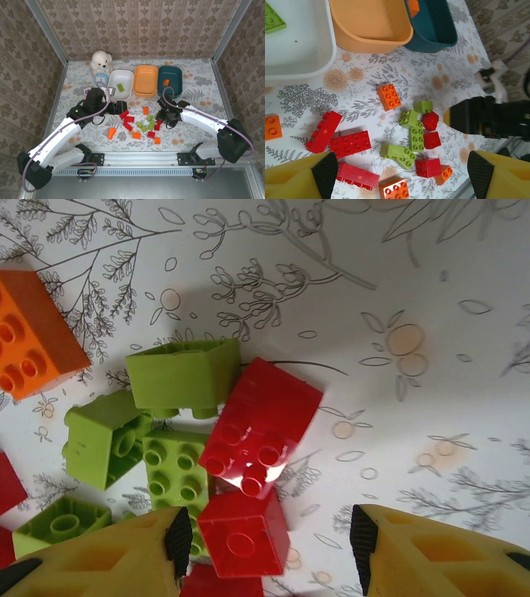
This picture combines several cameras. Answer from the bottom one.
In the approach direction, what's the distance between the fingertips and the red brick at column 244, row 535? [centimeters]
2.8 centimeters

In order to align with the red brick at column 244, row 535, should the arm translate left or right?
Left

